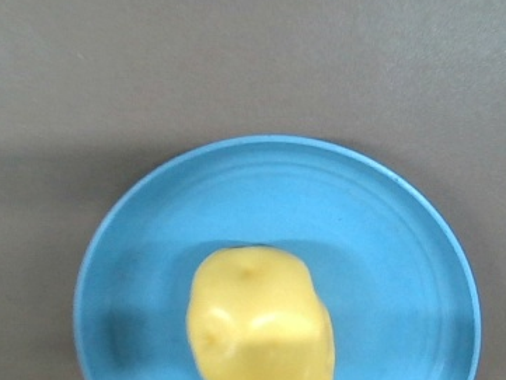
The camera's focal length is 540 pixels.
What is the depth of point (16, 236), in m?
0.30
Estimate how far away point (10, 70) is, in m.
0.27
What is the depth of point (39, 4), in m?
0.26
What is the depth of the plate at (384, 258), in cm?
27.4
